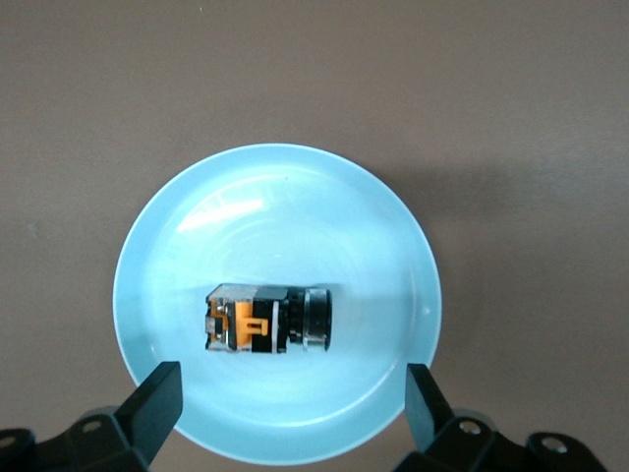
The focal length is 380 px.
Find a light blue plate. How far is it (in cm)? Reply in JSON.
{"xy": [260, 213], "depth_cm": 22.1}
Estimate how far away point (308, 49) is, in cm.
21.9
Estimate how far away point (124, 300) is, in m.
0.216
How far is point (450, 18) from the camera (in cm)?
21.7
